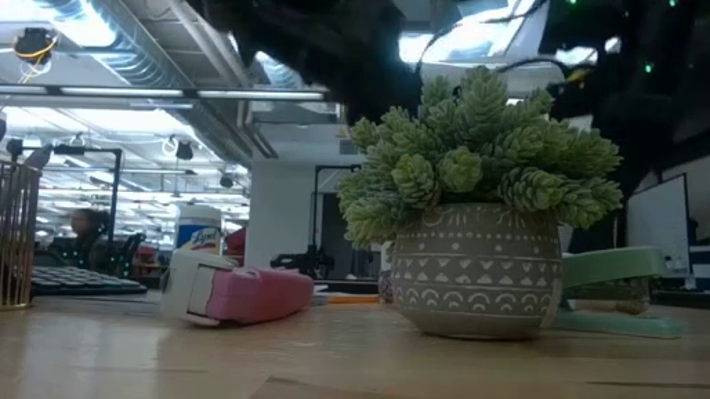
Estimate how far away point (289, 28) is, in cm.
44.6
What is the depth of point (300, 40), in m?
0.444
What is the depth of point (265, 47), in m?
0.464
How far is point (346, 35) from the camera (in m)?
0.368
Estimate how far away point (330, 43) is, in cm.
44.0
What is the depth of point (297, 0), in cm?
47.4
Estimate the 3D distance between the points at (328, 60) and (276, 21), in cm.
6.6
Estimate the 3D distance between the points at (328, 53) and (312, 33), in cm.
2.5
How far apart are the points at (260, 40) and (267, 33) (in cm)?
1.2
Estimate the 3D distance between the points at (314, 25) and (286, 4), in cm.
4.1
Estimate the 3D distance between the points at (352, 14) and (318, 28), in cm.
8.5
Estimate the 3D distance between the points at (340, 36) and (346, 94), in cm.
10.6
